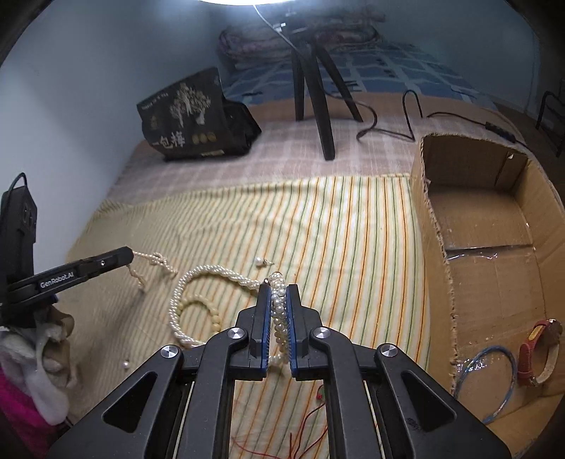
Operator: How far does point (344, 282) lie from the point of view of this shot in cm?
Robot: 17.0 cm
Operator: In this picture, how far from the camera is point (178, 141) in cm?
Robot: 33.7 cm
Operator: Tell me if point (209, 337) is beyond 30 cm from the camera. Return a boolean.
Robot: false
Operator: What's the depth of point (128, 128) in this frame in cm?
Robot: 47.1 cm
